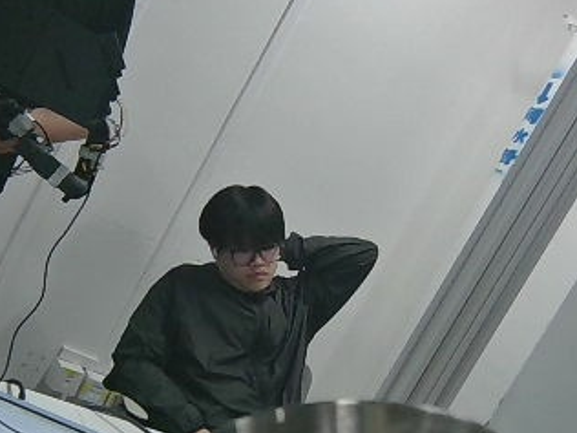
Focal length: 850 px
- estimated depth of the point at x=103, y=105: 119.7 centimetres.
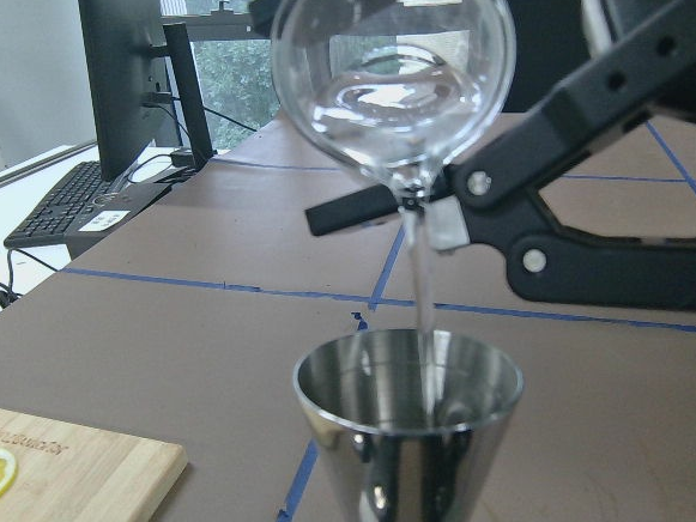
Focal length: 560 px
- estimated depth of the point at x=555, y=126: 14.3 centimetres.
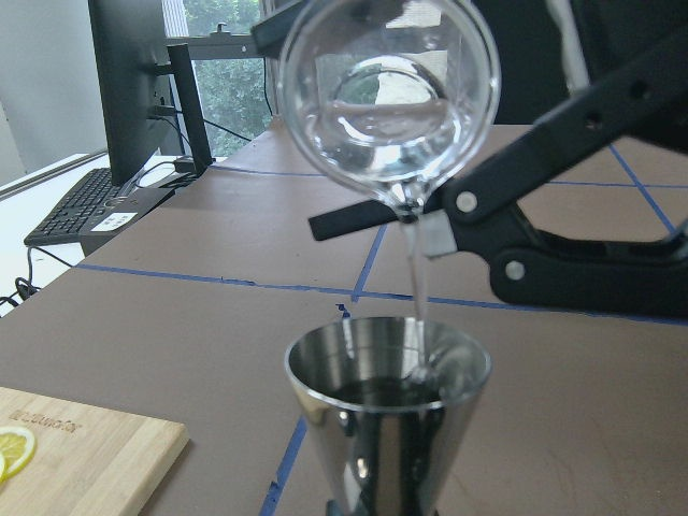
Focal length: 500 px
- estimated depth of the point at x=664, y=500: 34.1 centimetres.
